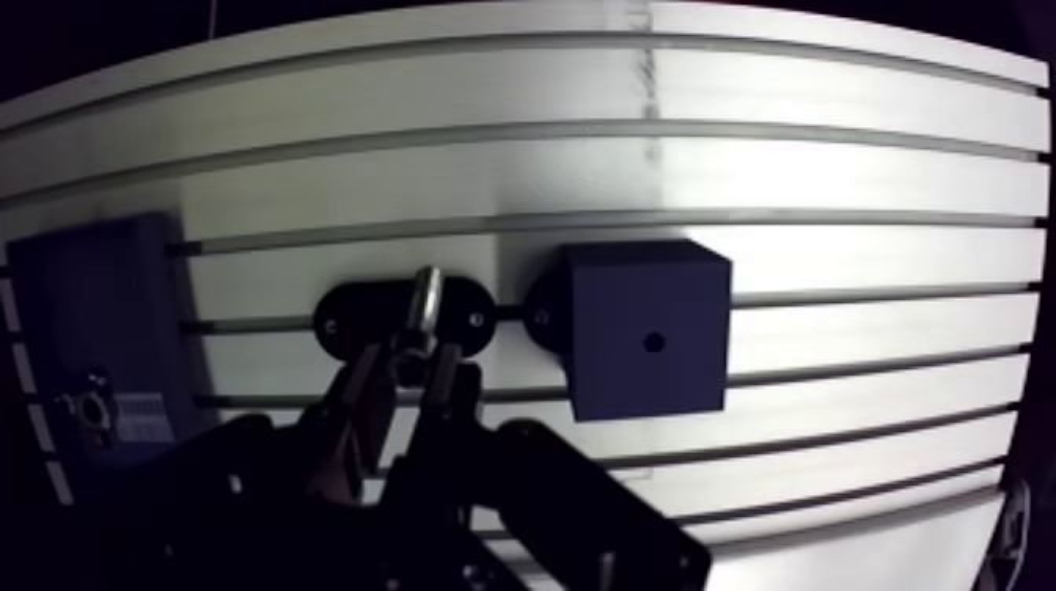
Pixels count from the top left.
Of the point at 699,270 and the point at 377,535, the point at 377,535 is higher.
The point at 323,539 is 0.25 m above the table.
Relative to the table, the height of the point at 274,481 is 0.23 m.
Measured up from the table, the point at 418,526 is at 0.25 m.
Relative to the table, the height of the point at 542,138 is 0.00 m.
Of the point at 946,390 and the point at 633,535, the point at 946,390 is lower.
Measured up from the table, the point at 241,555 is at 0.26 m.
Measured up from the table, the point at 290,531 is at 0.25 m.
